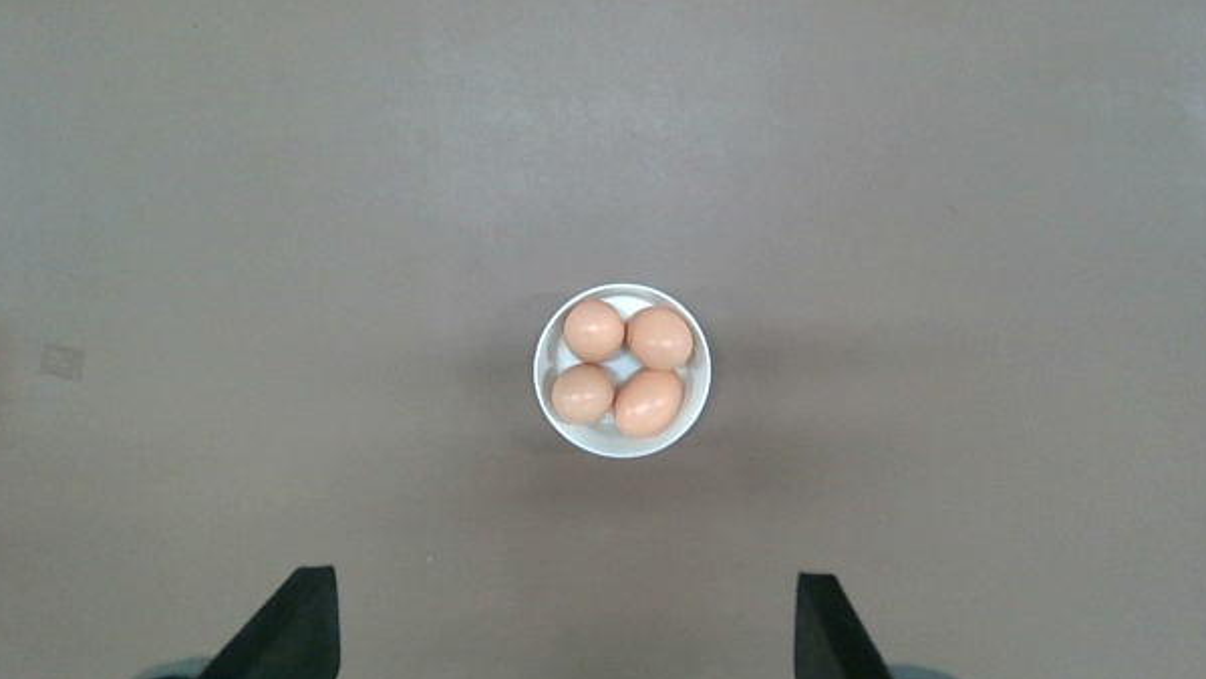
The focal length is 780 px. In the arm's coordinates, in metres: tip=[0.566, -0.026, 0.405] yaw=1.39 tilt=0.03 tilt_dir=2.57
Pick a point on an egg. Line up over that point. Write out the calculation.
Egg: at (649, 401)
Spot straight below the gripper: (597, 349)
Gap right in the image ~ 0.034 m
Gap up in the image ~ -0.036 m
Image right, in the arm's axes = (cos(yaw), sin(yaw)) = (cos(1.39), sin(1.39)) = (0.180, 0.984)
Image up, in the arm's axes = (-sin(yaw), cos(yaw)) = (-0.984, 0.180)
Move = gap right * image right + gap up * image up = 0.034 * (0.180, 0.984) + (-0.036) * (-0.984, 0.180) = (0.042, 0.027) m
Target = tip + move = (0.566, -0.026) + (0.042, 0.027) = (0.608, 0.001) m
Distance to move = sqrt(0.042**2 + 0.027**2) = 0.050 m
Lined up before the move (within 0.02 m)? 0.050 >= 0.02, so no
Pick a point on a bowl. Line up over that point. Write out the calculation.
Bowl: at (600, 438)
Spot straight below the gripper: (597, 349)
Gap right in the image ~ 0.001 m
Gap up in the image ~ -0.064 m
Image right, in the arm's axes = (cos(yaw), sin(yaw)) = (cos(1.39), sin(1.39)) = (0.180, 0.984)
Image up, in the arm's axes = (-sin(yaw), cos(yaw)) = (-0.984, 0.180)
Move = gap right * image right + gap up * image up = 0.001 * (0.180, 0.984) + (-0.064) * (-0.984, 0.180) = (0.063, -0.011) m
Target = tip + move = (0.566, -0.026) + (0.063, -0.011) = (0.629, -0.037) m
Distance to move = sqrt(0.063**2 + (-0.011)**2) = 0.064 m
Lined up before the move (within 0.02 m)? 0.064 >= 0.02, so no
